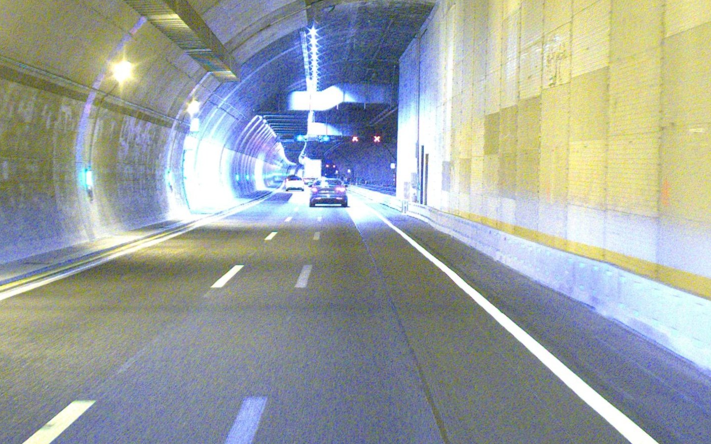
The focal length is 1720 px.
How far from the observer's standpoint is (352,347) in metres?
15.5

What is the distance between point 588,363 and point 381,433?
14.3ft

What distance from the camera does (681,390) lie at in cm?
1250

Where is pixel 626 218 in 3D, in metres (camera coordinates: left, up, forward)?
(-3.68, 0.05, 23.28)

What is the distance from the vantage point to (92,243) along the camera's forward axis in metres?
35.5

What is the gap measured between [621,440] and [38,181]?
22287 millimetres

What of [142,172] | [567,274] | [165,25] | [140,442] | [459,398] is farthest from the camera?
[142,172]

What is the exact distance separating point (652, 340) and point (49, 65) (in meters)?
16.4

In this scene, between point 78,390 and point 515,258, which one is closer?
point 78,390

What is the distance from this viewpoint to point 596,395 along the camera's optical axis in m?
12.3

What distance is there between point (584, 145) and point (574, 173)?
130cm

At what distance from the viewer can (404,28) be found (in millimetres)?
77585

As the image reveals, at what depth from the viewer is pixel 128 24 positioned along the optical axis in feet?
114

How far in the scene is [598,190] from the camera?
85.7 feet

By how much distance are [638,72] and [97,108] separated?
56.2 ft

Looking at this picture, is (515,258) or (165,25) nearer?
(515,258)

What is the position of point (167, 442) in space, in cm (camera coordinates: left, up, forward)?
(109, -127, 1000)

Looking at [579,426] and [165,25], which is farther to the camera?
[165,25]

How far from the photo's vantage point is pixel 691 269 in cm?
1863

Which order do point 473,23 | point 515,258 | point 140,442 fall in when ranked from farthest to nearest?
1. point 473,23
2. point 515,258
3. point 140,442

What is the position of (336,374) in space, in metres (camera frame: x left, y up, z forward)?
(0.14, -1.17, 13.30)

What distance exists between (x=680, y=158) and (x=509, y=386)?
7.62 metres

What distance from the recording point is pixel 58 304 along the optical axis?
20.1 m
